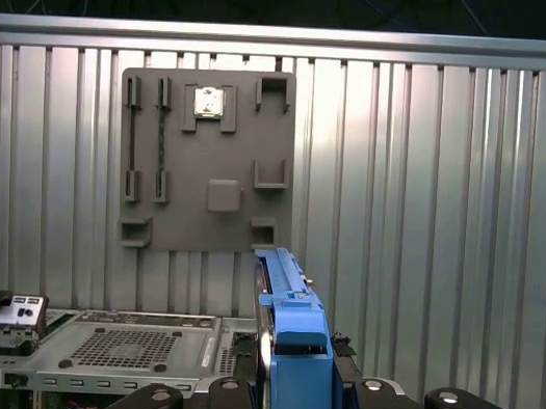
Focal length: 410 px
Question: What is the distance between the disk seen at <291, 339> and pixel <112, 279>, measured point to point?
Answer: 416 mm

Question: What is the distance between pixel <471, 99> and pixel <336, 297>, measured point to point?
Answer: 297 mm

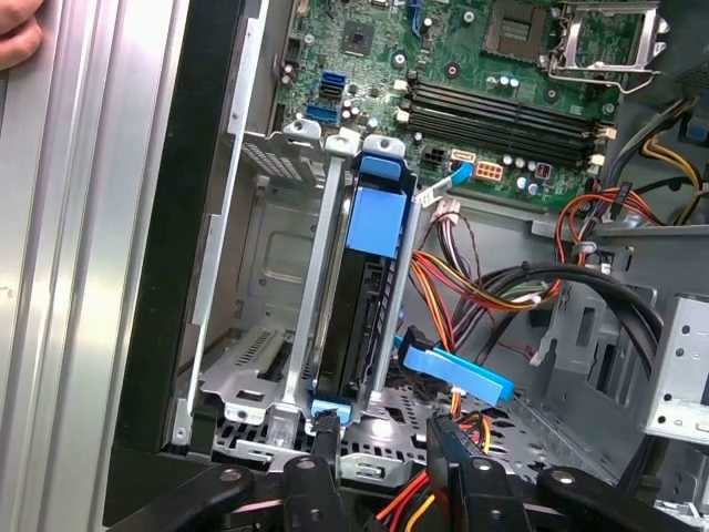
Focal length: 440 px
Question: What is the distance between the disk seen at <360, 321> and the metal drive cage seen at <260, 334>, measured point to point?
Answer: 143 mm

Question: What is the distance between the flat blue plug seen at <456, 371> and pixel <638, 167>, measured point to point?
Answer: 284 mm

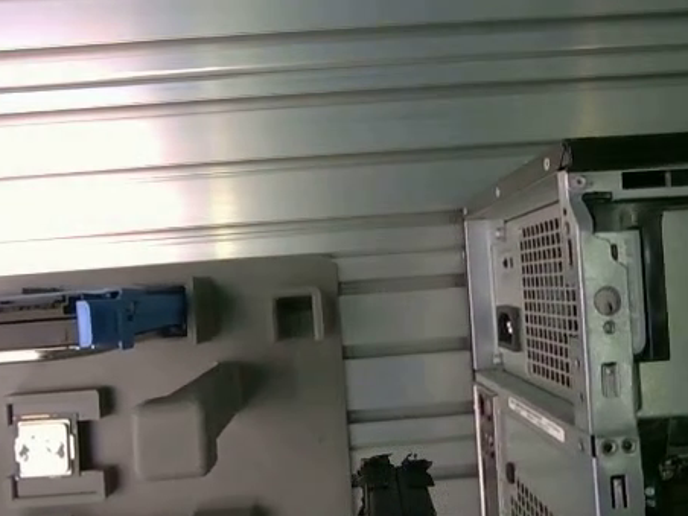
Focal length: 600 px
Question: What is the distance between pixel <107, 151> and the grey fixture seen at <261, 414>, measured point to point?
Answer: 188 mm

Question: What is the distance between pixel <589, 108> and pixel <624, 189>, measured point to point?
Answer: 193 mm

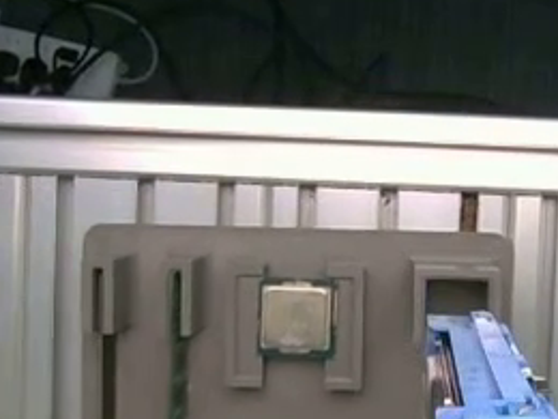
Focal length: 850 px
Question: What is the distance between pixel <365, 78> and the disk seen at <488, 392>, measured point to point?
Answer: 1098 mm

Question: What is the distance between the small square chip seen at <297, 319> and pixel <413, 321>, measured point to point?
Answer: 55 mm

